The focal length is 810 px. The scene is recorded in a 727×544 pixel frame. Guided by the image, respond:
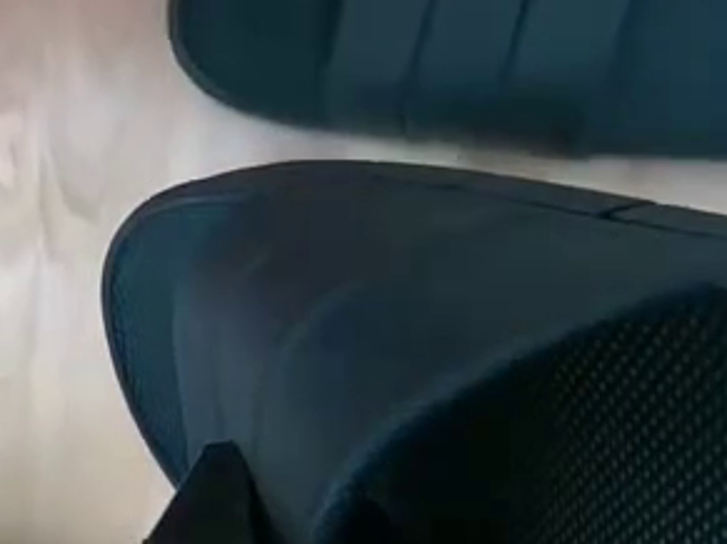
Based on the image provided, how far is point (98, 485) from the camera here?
0.282 meters

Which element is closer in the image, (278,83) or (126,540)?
(278,83)

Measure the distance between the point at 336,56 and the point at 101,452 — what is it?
0.160m

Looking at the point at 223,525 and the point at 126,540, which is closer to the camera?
the point at 223,525

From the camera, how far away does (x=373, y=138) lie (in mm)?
252

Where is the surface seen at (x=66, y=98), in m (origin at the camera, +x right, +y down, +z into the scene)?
(-0.100, -0.059, 0.265)

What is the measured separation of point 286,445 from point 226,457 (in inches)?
0.90

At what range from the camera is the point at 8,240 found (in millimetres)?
273

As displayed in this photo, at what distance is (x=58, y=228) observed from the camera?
271mm

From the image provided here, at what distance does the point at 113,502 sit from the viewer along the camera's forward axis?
0.928 feet

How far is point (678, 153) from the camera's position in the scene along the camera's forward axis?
240 millimetres

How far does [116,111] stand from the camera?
0.265 m

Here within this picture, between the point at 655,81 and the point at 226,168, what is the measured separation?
4.89 inches

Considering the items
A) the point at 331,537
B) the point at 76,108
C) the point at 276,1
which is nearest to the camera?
the point at 331,537

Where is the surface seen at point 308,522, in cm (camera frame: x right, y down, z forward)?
(-0.5, 2.4, 7.5)

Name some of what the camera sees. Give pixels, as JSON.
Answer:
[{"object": "black slide", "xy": [565, 380]}]

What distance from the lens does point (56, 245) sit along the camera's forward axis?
0.892ft
